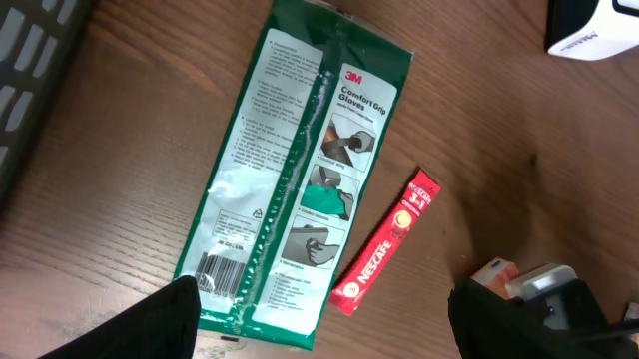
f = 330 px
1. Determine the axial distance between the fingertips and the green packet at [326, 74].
The green packet at [326, 74]: 8.8 in.
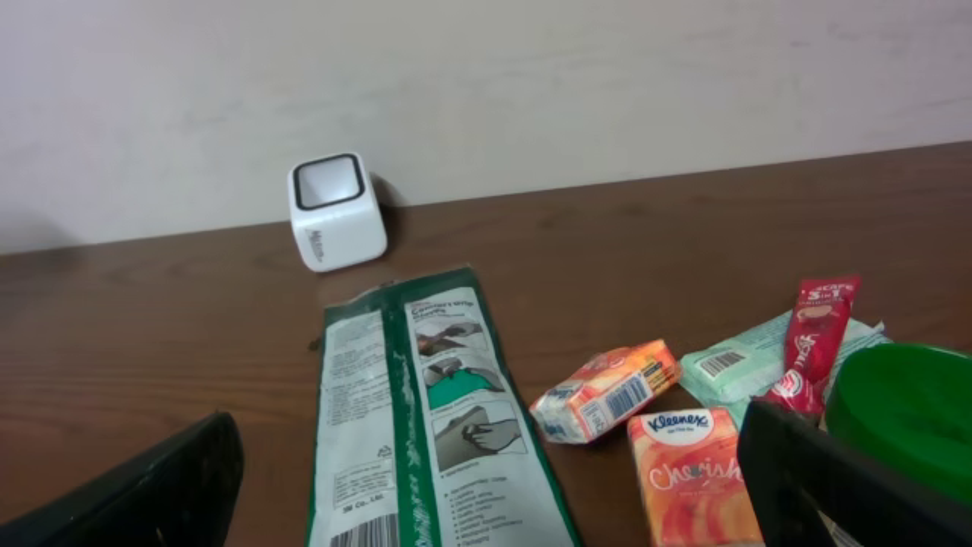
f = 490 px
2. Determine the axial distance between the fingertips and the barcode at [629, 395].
The barcode at [629, 395]: 5.5 in.
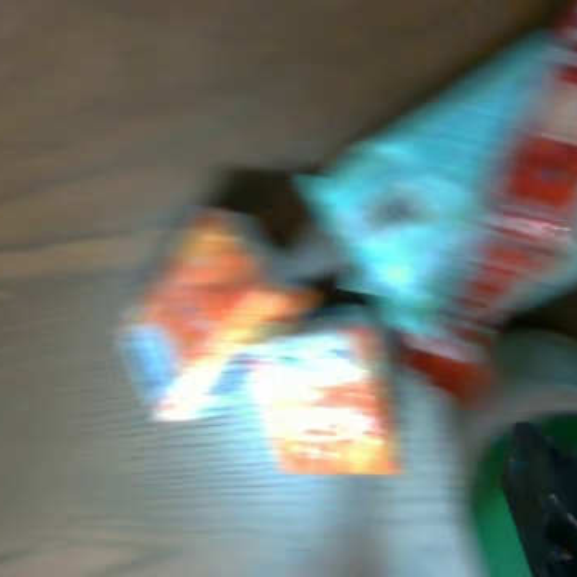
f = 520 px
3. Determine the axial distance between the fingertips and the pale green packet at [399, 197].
The pale green packet at [399, 197]: 4.2 in.
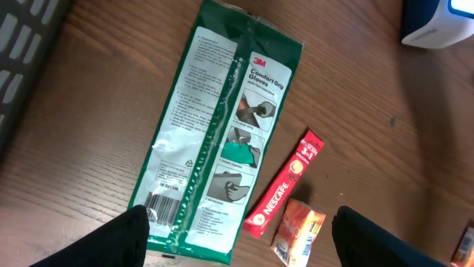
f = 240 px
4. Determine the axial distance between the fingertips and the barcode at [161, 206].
The barcode at [161, 206]: 5.3 in.
